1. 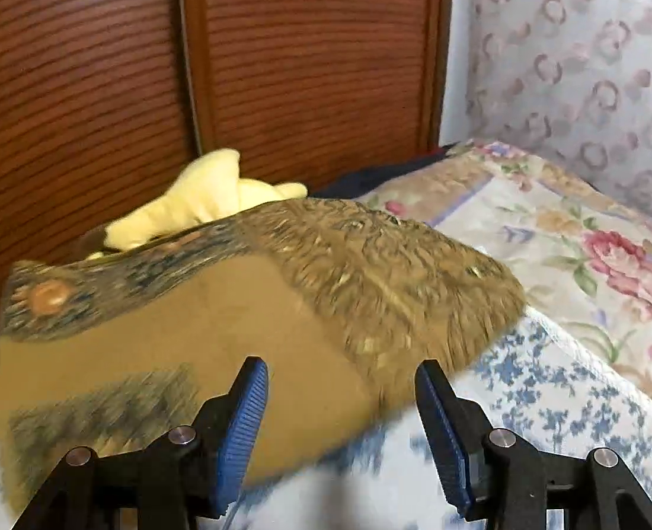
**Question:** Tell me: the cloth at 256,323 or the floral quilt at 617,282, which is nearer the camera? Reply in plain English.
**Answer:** Pretty sure it's the cloth.

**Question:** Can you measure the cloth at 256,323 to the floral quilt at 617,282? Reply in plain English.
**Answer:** Looks like 844 millimeters.

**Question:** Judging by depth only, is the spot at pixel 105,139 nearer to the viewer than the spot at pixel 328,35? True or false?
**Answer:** true

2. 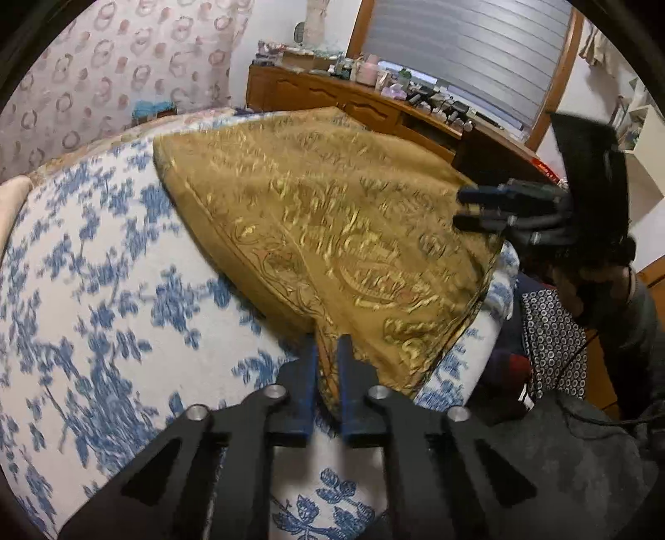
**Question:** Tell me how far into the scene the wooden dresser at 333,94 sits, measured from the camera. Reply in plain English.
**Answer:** About 1298 millimeters from the camera.

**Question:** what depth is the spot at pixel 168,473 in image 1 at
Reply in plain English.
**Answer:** Approximately 64 millimeters.

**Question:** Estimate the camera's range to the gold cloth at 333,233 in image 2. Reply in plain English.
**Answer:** 181 millimeters from the camera.

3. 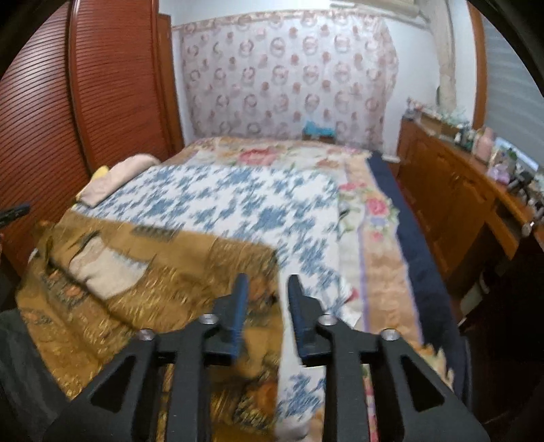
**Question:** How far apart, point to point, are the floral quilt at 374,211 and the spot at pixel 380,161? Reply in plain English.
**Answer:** About 679 millimeters.

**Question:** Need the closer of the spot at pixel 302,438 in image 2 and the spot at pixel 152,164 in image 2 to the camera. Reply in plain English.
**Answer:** The spot at pixel 302,438 in image 2 is closest.

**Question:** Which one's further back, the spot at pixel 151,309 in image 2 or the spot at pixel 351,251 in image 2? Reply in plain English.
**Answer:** Looks like the spot at pixel 351,251 in image 2.

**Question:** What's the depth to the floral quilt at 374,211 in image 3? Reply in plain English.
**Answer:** 781 millimeters from the camera.

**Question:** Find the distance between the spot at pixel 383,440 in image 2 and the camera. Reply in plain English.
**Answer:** The depth is 66 millimeters.

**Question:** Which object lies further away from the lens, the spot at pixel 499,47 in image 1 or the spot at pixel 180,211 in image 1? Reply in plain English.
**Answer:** The spot at pixel 499,47 in image 1 sits farther back.

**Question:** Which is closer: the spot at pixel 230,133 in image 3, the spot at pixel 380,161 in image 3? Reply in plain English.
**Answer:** The spot at pixel 380,161 in image 3, I think.

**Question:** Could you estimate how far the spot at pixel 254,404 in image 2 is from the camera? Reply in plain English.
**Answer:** Approximately 72 millimeters.

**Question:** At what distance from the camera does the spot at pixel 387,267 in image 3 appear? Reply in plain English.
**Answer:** 559 millimeters, roughly.

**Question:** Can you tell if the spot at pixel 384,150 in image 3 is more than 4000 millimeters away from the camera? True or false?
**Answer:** false

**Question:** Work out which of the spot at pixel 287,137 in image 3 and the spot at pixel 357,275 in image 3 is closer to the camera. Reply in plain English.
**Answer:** The spot at pixel 357,275 in image 3 is closer to the camera.

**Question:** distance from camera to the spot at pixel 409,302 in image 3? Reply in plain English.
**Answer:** 453 millimeters or so.

